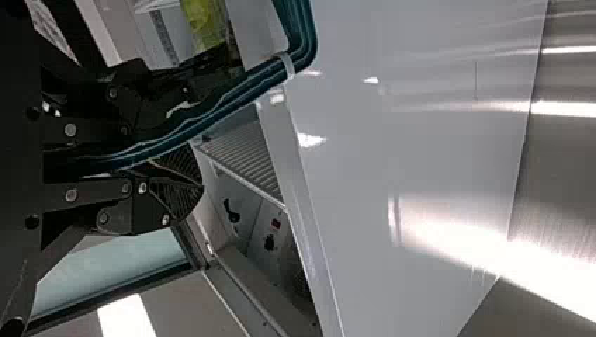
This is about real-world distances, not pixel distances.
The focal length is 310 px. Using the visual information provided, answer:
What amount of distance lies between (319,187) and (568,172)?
1.977 feet

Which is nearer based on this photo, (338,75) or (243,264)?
(338,75)

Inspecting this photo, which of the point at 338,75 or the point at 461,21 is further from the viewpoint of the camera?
the point at 461,21

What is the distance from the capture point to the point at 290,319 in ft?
2.023

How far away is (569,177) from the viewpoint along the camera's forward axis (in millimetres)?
572

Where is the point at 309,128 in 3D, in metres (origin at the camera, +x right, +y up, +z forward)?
(0.008, 0.026, 0.205)

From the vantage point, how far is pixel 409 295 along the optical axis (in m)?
0.404

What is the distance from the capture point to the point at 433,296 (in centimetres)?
47.3

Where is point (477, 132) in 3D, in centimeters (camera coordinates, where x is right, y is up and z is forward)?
(24.7, 4.8, 41.7)

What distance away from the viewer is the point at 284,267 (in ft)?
2.388

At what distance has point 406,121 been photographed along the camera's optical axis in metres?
0.286

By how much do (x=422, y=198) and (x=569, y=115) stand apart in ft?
1.347

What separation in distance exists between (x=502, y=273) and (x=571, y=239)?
0.587ft

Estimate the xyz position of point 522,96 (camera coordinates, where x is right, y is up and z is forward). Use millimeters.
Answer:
(386, 123, 519)

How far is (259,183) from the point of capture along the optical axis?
492mm

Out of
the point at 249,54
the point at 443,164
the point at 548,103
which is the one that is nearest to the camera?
the point at 249,54

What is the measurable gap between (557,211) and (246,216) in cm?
66.7

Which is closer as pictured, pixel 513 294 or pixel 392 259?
pixel 392 259

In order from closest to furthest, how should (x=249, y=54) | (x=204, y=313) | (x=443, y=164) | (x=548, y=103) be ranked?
(x=249, y=54) → (x=443, y=164) → (x=548, y=103) → (x=204, y=313)

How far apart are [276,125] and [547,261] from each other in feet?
2.487

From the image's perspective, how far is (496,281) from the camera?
29.70 inches

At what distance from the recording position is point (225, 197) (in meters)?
0.727

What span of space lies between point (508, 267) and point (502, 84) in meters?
0.499
